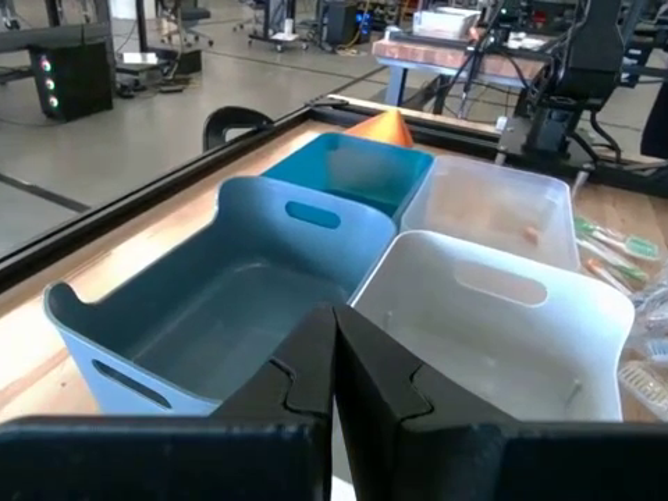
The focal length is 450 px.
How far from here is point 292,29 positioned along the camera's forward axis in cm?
584.1

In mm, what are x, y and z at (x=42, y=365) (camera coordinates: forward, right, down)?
(271, -187, 74)

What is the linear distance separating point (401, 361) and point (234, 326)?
264mm

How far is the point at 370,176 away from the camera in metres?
0.52

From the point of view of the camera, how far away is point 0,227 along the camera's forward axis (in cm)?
184.9

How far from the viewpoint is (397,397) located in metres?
0.07

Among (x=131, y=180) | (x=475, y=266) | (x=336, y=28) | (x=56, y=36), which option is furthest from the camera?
(x=336, y=28)

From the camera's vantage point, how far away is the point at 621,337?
26.7 centimetres

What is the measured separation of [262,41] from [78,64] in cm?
337.9

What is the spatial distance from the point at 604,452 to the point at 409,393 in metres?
0.03

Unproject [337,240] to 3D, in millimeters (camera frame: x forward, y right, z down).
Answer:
(353, 2, -8)

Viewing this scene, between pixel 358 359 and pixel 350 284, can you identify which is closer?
pixel 358 359

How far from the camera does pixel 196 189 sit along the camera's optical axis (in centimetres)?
50.4

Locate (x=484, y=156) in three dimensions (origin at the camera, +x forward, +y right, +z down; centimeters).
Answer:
(69.9, 22.4, -14.1)

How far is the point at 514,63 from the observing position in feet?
5.19

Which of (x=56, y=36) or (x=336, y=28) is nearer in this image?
(x=56, y=36)

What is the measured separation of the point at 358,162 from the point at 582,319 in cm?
29.8

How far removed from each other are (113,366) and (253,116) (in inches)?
19.74

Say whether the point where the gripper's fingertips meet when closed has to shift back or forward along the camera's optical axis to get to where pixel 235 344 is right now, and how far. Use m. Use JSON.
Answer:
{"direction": "forward", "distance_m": 0.200}

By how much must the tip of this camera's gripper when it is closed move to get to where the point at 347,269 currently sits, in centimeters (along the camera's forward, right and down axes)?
(25.1, 1.0, -0.5)

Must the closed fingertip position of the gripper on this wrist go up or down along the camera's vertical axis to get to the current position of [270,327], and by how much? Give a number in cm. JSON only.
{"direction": "down", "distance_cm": 3.7}

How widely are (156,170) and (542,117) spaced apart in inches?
90.84

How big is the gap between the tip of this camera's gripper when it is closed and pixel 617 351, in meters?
0.22

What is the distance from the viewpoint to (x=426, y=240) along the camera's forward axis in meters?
0.31

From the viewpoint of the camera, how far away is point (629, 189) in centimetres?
64.4

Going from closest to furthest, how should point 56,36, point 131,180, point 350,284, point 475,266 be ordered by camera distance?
point 475,266
point 350,284
point 131,180
point 56,36

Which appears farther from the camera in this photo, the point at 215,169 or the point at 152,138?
the point at 152,138
